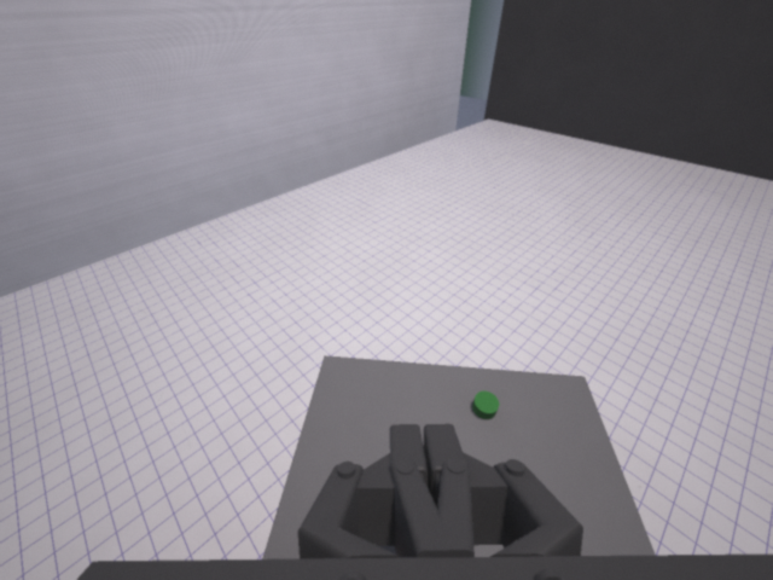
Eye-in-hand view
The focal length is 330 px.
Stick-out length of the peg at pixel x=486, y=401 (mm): 8 millimetres
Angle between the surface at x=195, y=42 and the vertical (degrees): 0°
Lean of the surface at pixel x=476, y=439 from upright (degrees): 90°
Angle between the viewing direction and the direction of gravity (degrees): 48°
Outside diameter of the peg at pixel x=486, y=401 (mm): 14 millimetres
